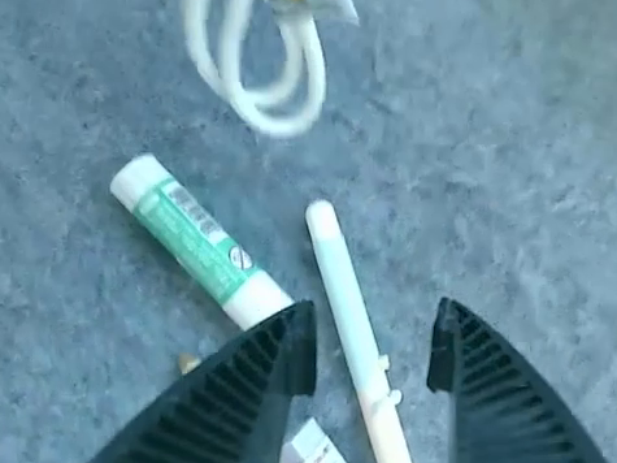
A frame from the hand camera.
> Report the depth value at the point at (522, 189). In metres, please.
Around 0.231 m
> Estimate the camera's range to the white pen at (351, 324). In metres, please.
Around 0.218 m
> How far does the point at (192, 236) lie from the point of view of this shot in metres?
Around 0.209 m
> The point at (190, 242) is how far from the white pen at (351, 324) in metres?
Around 0.065 m
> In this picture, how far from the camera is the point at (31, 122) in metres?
Around 0.231 m
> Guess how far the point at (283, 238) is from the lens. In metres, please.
Around 0.228 m
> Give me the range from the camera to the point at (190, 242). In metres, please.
Around 0.209 m
